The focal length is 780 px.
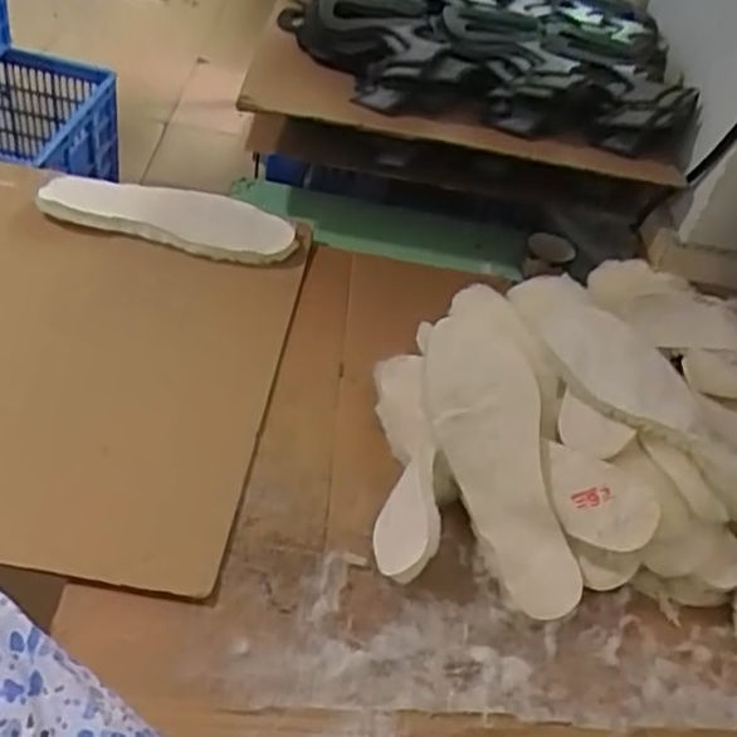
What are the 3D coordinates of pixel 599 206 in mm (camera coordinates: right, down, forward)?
(283, -198, 956)

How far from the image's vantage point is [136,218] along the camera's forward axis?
85.0cm

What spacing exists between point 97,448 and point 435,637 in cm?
61.3

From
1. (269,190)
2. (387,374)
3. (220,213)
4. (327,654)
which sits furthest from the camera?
(269,190)

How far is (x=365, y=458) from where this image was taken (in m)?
0.72

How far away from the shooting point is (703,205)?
2.971ft

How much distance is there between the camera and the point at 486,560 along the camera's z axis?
2.042 feet

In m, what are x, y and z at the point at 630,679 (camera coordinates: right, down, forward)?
(0.198, 0.235, 0.588)

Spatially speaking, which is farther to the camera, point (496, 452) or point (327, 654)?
point (496, 452)

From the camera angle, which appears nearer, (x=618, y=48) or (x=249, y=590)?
(x=249, y=590)

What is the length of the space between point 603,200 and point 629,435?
1.327ft

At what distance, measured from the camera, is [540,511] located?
643mm

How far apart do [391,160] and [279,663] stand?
24.39 inches

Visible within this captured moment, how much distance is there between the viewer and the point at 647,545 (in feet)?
2.03

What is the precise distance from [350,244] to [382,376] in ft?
0.90

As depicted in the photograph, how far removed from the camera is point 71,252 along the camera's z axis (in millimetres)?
887

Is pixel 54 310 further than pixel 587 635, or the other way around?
pixel 54 310

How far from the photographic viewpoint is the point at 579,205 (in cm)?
95.3

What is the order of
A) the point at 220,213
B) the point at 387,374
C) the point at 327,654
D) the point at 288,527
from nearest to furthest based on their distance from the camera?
the point at 327,654, the point at 288,527, the point at 387,374, the point at 220,213

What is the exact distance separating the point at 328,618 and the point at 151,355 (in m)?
0.48

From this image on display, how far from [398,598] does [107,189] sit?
55.2 centimetres

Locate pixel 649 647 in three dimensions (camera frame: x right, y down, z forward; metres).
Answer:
(0.222, 0.220, 0.615)

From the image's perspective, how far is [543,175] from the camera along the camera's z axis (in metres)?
0.91
